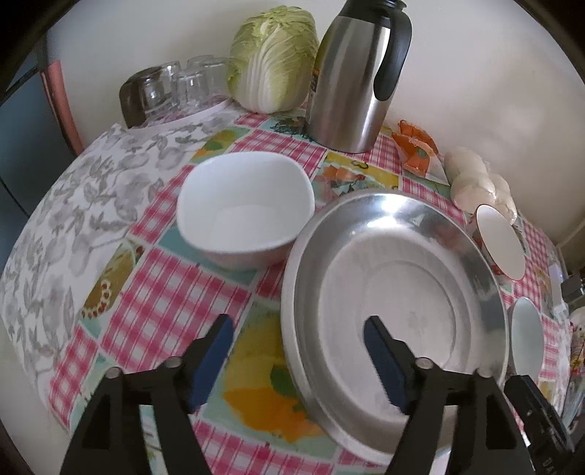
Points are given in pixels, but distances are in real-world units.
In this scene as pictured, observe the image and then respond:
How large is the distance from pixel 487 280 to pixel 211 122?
0.471m

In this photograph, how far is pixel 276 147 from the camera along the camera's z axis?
301mm

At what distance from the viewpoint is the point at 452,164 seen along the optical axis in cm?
29.8

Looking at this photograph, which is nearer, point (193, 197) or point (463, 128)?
point (193, 197)

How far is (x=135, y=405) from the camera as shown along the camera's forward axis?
0.054m

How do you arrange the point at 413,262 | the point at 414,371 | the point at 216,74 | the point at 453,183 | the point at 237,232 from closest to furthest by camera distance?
1. the point at 414,371
2. the point at 413,262
3. the point at 237,232
4. the point at 453,183
5. the point at 216,74

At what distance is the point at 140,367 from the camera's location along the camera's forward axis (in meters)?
0.148

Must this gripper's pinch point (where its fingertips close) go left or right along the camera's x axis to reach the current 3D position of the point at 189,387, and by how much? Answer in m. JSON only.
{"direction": "left", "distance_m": 0.037}

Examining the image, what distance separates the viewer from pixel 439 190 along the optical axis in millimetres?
307

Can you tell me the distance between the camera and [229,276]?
202 millimetres

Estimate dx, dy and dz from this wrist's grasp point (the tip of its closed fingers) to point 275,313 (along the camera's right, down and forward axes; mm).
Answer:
(-18, 14, 61)

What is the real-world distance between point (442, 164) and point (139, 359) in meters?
0.534

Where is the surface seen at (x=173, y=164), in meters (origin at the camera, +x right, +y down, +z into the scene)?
(-0.177, -0.134, 0.268)

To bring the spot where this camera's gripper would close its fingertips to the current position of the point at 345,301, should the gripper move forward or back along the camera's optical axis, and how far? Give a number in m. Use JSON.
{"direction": "forward", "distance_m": 0.035}

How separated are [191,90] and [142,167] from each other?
0.574 ft

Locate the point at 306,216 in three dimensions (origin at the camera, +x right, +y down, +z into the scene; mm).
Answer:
(8, -31, 170)

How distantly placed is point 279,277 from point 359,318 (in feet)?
0.274

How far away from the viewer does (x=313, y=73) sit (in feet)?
0.813

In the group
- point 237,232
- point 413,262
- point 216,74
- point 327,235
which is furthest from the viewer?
point 216,74

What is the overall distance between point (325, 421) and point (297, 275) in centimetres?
9.0

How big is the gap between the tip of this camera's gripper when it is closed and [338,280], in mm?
54

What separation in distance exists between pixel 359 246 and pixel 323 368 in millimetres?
104

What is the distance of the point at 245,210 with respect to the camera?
235 millimetres

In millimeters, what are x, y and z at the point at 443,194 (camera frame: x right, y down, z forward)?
(244, -103, 304)

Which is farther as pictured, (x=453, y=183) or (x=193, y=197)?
(x=453, y=183)

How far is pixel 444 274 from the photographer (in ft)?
0.633

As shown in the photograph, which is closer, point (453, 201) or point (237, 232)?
point (237, 232)
